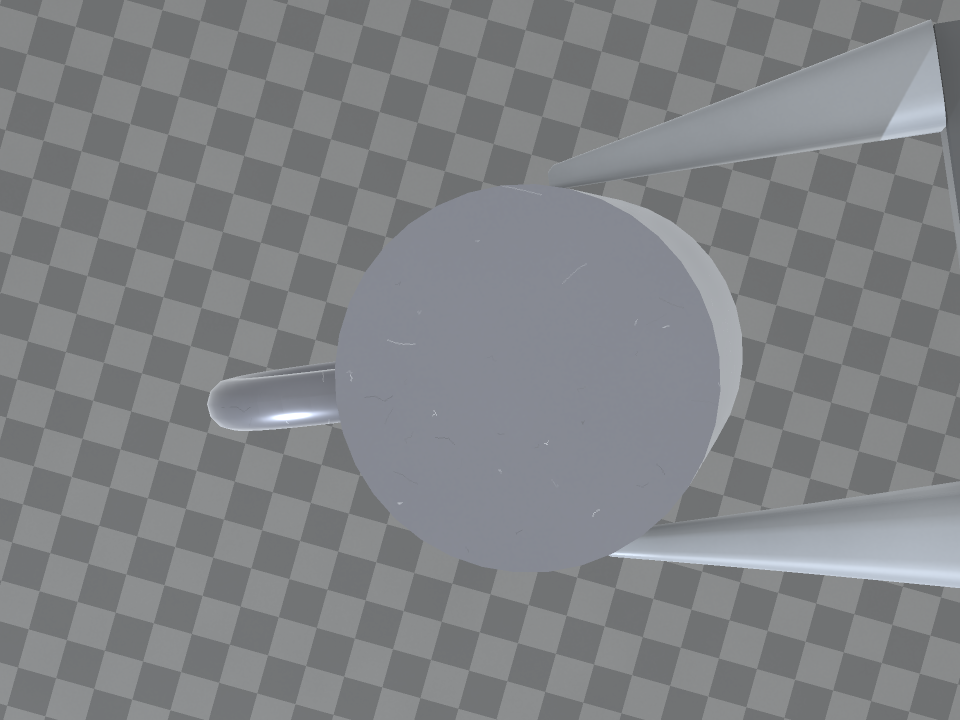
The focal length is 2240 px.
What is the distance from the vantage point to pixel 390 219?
0.641m

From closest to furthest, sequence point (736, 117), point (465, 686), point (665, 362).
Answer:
point (665, 362)
point (736, 117)
point (465, 686)

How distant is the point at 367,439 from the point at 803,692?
285mm

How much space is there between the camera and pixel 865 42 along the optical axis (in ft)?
2.105

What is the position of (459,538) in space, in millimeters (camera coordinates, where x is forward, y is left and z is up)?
(389, 4, -31)

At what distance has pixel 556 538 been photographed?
386 millimetres

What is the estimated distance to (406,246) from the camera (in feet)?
1.271

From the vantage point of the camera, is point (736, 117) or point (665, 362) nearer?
point (665, 362)

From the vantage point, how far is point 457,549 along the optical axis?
389 mm

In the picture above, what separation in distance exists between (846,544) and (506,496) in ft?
0.235

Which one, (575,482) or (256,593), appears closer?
(575,482)

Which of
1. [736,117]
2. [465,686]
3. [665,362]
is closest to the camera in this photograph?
[665,362]

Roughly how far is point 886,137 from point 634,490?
88mm

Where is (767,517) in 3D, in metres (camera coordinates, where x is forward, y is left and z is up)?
(0.424, -0.054, -0.030)

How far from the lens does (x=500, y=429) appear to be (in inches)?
15.22

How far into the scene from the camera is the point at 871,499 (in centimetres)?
42.3

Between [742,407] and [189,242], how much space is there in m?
0.165

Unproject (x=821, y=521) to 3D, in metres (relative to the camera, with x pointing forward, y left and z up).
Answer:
(0.420, -0.064, -0.030)

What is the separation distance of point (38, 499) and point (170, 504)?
3.8 centimetres

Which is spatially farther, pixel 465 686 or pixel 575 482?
pixel 465 686

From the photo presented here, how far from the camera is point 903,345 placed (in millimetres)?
641

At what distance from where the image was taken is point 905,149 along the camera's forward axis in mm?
641

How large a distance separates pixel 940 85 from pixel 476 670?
0.286m
